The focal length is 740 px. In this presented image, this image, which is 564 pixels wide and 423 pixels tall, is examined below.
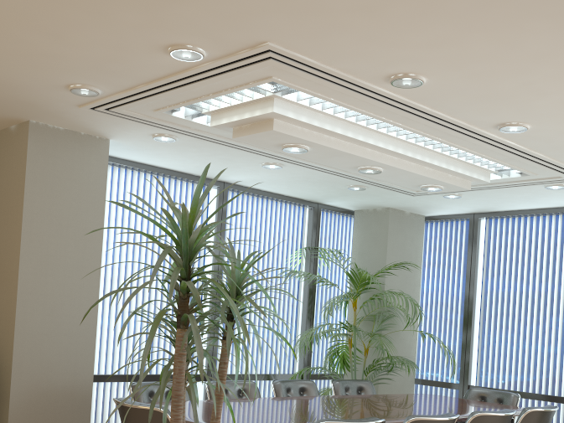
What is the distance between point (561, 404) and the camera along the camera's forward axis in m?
8.74

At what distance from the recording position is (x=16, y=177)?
648 cm

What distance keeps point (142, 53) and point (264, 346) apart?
528 cm

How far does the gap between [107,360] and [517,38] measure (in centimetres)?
526

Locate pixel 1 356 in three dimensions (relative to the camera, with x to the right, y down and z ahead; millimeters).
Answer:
(-2461, 1260, 6290)

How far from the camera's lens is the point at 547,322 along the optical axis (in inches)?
356

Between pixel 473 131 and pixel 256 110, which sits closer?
pixel 256 110

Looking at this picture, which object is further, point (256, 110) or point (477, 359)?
point (477, 359)

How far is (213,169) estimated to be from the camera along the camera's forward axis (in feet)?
26.5

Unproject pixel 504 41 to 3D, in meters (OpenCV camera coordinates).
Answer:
(1.19, -0.90, 4.17)

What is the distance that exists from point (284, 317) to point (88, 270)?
3395 mm

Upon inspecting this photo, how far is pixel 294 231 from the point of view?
9667 millimetres

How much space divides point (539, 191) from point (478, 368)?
8.77ft

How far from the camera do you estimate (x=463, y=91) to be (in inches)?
198

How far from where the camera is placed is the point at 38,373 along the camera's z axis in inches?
247

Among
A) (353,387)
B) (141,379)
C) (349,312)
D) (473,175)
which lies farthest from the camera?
(349,312)

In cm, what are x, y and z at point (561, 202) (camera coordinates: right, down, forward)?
(322, -9, 875)

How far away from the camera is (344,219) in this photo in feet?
34.0

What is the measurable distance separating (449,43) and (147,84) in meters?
2.10

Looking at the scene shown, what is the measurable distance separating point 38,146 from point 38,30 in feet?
7.37

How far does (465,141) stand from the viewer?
6276 mm

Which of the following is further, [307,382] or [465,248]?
[465,248]

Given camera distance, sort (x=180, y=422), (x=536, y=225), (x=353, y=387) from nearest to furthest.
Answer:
1. (x=180, y=422)
2. (x=353, y=387)
3. (x=536, y=225)
